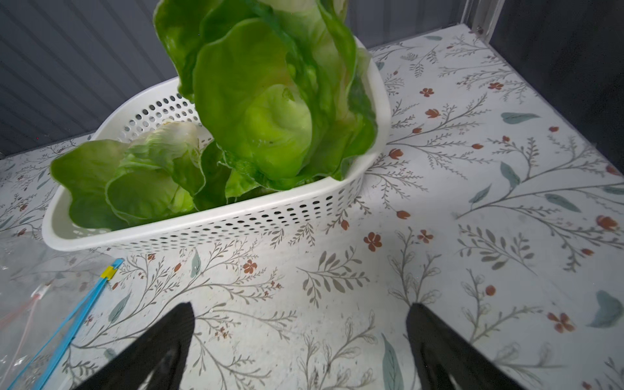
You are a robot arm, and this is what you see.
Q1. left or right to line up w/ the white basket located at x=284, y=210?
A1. Left.

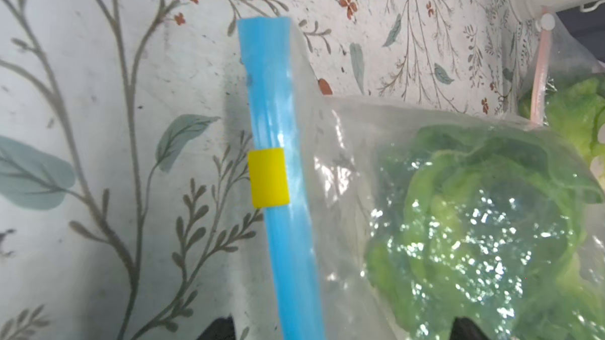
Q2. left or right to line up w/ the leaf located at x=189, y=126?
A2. Left.

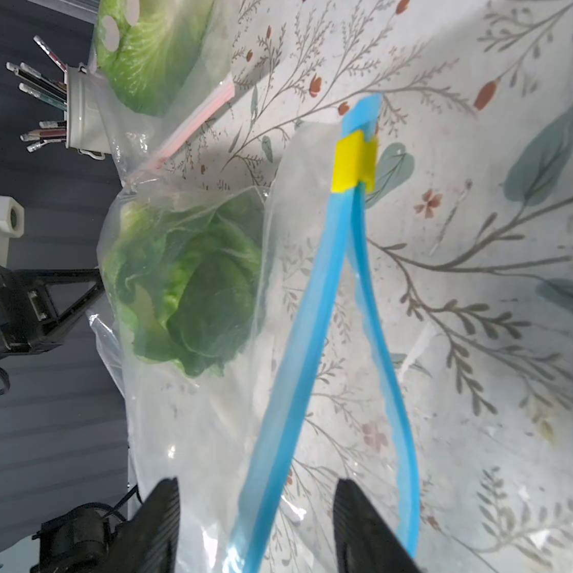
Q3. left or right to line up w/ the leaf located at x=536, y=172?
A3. Right.

